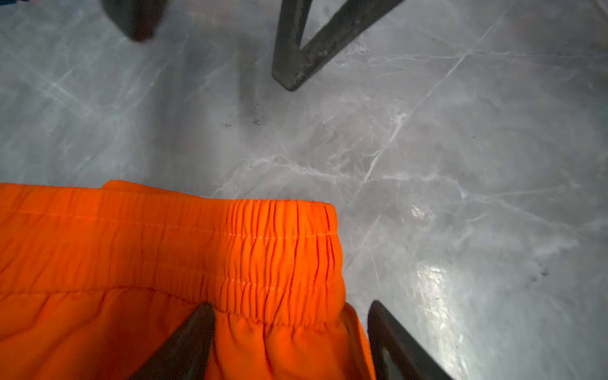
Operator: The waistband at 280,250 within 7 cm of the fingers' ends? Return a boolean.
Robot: True
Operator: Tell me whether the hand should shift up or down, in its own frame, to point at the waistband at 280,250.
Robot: Up
